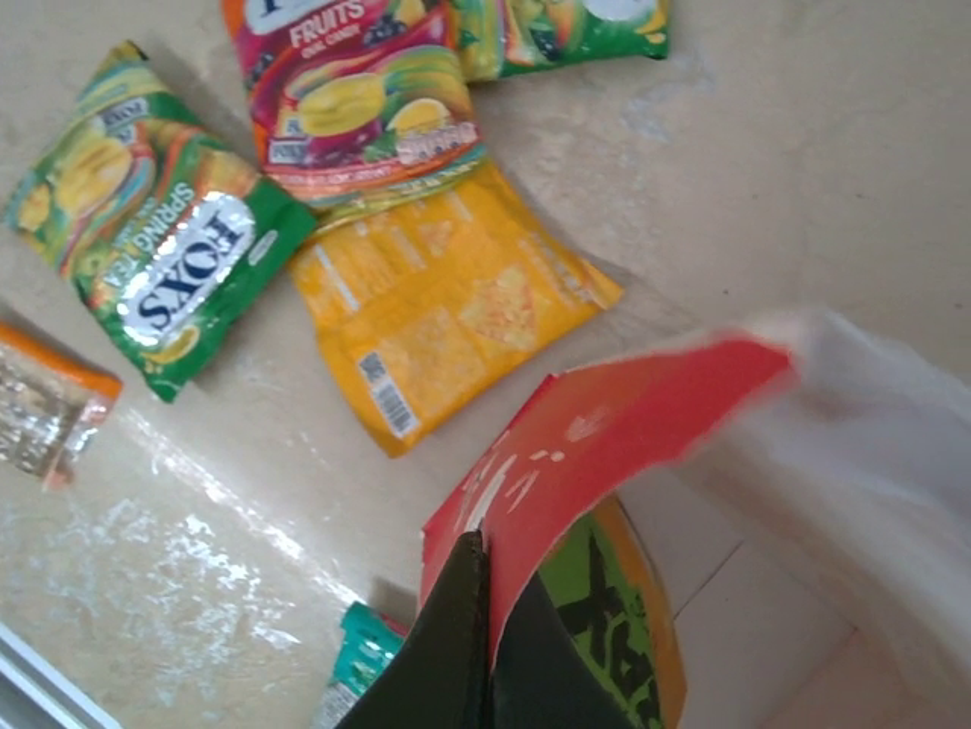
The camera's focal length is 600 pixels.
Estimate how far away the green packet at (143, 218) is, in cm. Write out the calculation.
Actual size ≈ 14.5 cm
Edge pixels: (59, 138), (243, 312)
Size in pixels = √((243 - 59)² + (312 - 138)²) = 253 px
Depth = focal length × actual size / size in pixels = 600 × 14.5 / 253 = 34.4 cm
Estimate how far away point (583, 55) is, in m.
0.313
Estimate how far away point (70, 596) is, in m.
0.367
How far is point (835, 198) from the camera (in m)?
0.316
